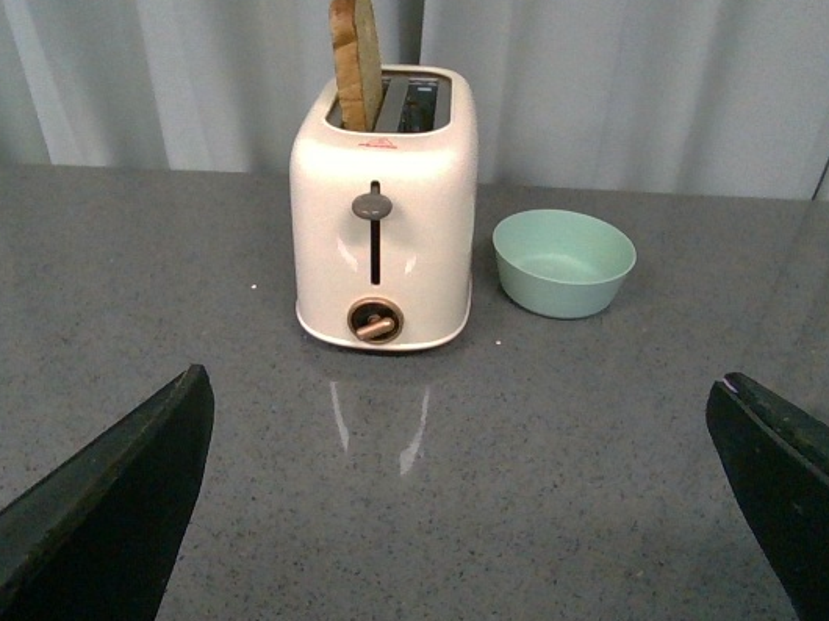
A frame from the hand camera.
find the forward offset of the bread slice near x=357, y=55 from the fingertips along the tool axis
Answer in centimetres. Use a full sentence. To be level with the bread slice near x=357, y=55, the gripper must still advance 35.7 cm.
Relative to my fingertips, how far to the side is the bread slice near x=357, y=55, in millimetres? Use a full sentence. In the left-right direction, the bread slice near x=357, y=55 is displaced from the claw by 37 mm to the left.
